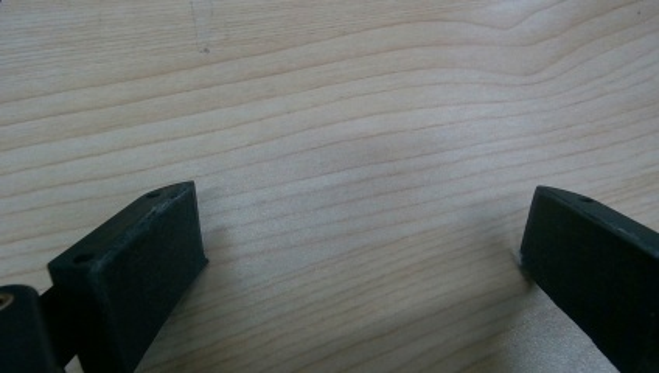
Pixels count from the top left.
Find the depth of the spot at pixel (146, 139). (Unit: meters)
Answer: 0.113m
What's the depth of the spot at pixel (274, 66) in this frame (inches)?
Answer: 5.0in
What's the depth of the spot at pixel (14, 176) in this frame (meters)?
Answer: 0.106m
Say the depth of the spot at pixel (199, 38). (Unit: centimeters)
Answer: 13.2cm
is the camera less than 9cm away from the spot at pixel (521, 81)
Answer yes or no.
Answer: no
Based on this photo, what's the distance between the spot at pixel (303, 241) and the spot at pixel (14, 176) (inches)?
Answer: 3.7in
